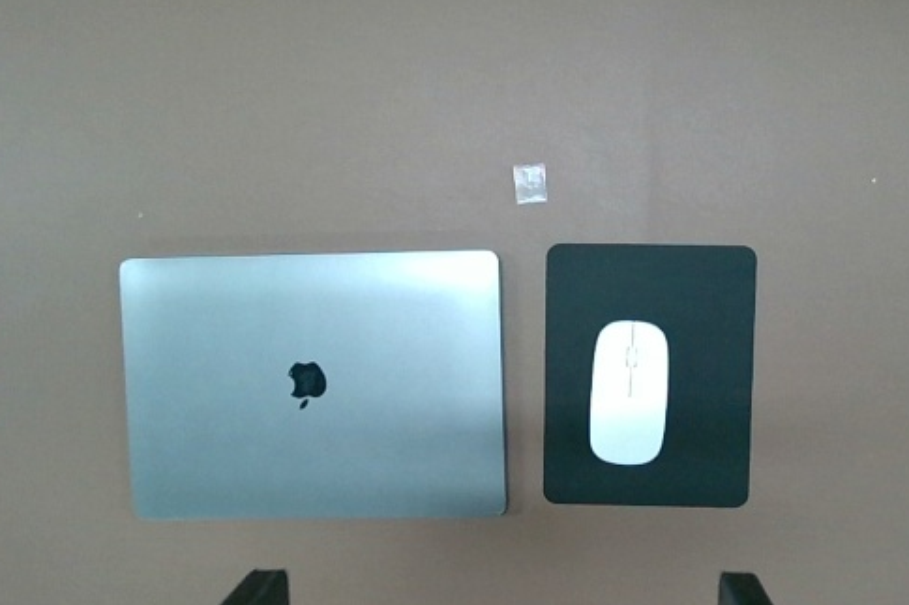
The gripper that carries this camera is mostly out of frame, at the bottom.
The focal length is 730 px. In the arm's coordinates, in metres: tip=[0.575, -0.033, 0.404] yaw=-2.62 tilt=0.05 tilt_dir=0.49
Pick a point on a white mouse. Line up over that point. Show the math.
White mouse: pixel (630, 371)
Where the gripper would land: (564, 348)
Gap right in the picture: about 0.053 m
Gap up in the picture: about -0.019 m
Picture right, in the arm's axes = (cos(yaw), sin(yaw)) = (cos(-2.62), sin(-2.62)) = (-0.867, -0.498)
Picture up, in the arm's axes = (-sin(yaw), cos(yaw)) = (0.498, -0.867)
Move = gap right * picture right + gap up * picture up = 0.053 * (-0.867, -0.498) + (-0.019) * (0.498, -0.867) = (-0.055, -0.010) m
New position = tip + move = (0.575, -0.033) + (-0.055, -0.010) = (0.520, -0.043) m
Length of the move = sqrt((-0.055)^2 + (-0.010)^2) = 0.056 m
Already lined up (within 0.02 m)? 0.056 >= 0.02, so no
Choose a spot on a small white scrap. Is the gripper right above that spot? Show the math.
Small white scrap: pixel (527, 175)
Where the gripper would land: (564, 348)
Gap right in the picture: about -0.025 m
Gap up in the picture: about 0.137 m
Picture right, in the arm's axes = (cos(yaw), sin(yaw)) = (cos(-2.62), sin(-2.62)) = (-0.867, -0.498)
Picture up, in the arm's axes = (-sin(yaw), cos(yaw)) = (0.498, -0.867)
Move = gap right * picture right + gap up * picture up = -0.025 * (-0.867, -0.498) + 0.137 * (0.498, -0.867) = (0.090, -0.106) m
New position = tip + move = (0.575, -0.033) + (0.090, -0.106) = (0.665, -0.139) m
Length of the move = sqrt(0.090^2 + (-0.106)^2) = 0.139 m
Lined up (within 0.02 m)? 0.139 >= 0.02, so no
